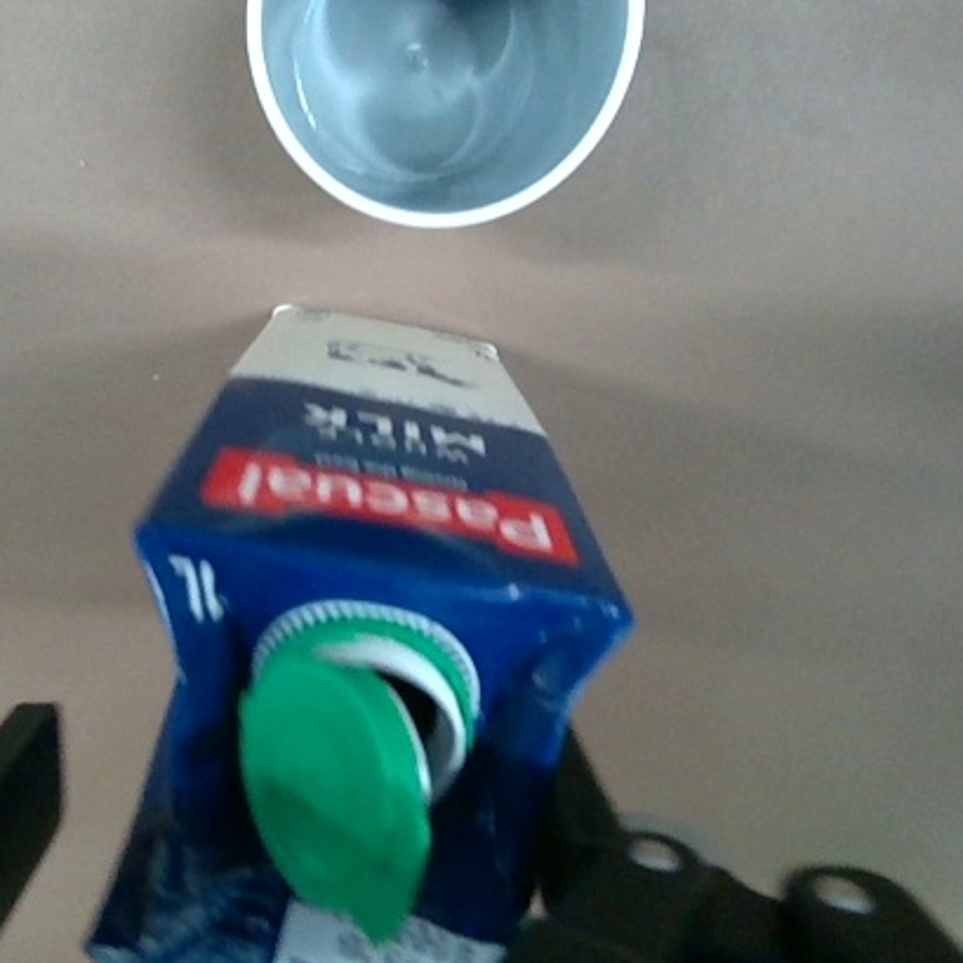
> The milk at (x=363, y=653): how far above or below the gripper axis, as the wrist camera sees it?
Up by 1.5 inches.
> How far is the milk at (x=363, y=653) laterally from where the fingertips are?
Right by 0.5 inches.
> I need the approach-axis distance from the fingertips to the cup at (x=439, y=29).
Approx. 4.9 inches.
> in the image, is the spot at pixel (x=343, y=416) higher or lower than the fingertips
Higher.
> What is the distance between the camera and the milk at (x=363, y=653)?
Approx. 4.5 inches.
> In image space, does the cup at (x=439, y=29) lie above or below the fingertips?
Above.
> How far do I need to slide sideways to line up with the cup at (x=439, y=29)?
Right by 1.5 inches.
